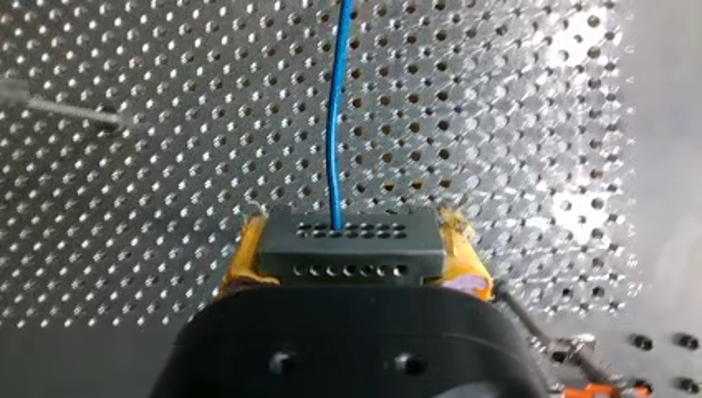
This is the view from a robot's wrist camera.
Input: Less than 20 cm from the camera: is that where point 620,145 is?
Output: Nope.
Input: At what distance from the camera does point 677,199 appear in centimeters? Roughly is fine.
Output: About 34 cm.
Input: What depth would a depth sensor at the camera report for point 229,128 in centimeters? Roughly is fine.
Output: About 37 cm.
